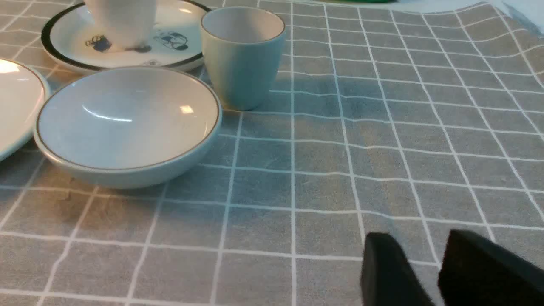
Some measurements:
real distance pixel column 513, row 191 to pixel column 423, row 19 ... 33 centimeters
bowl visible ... Yep
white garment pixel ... Not in this picture
